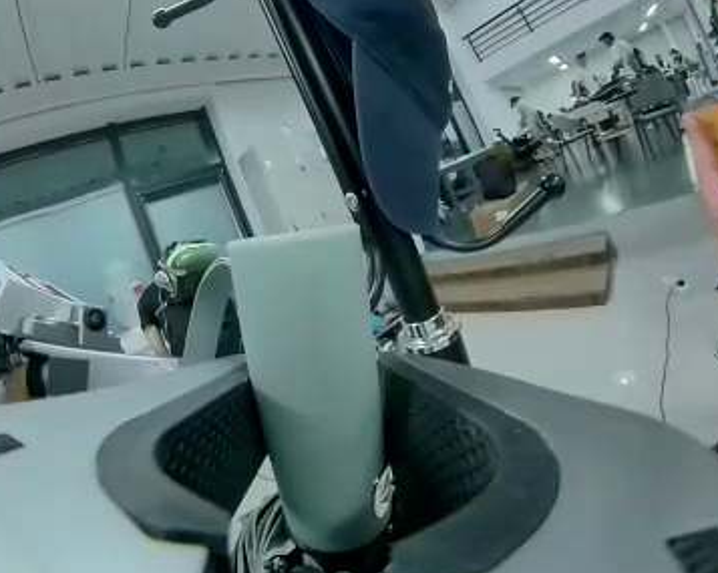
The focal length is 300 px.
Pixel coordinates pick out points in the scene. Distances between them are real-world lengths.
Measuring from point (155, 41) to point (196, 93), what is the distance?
0.635 meters

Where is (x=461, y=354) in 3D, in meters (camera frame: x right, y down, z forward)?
(0.085, 0.059, 0.257)

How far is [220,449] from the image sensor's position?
0.080 m

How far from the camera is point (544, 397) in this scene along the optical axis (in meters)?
0.076

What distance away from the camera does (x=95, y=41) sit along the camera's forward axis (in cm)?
117.6

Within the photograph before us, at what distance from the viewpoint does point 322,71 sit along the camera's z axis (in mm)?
178

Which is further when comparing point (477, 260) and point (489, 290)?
point (477, 260)

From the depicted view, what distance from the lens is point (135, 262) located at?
221.0 cm

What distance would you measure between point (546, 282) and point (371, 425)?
7.322 ft

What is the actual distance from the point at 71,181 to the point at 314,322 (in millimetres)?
3068

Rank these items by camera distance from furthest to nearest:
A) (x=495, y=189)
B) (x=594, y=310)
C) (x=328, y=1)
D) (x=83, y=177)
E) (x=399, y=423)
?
1. (x=495, y=189)
2. (x=83, y=177)
3. (x=594, y=310)
4. (x=328, y=1)
5. (x=399, y=423)

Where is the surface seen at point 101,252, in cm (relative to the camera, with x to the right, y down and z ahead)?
(-212.7, -17.2, 202.3)

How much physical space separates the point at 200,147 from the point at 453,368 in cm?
316.9

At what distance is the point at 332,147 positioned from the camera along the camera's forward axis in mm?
200

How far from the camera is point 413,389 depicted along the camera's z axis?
0.298 feet

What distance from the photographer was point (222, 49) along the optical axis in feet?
6.598

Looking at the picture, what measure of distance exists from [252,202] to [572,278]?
2.564m

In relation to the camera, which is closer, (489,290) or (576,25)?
(489,290)

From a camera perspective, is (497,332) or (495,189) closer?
(497,332)

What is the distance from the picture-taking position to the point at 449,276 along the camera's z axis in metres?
2.665

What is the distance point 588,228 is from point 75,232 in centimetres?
408.3

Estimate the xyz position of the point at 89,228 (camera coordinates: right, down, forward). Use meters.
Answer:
(-2.241, -0.364, 1.951)

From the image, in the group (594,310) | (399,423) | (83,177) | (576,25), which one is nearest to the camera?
(399,423)
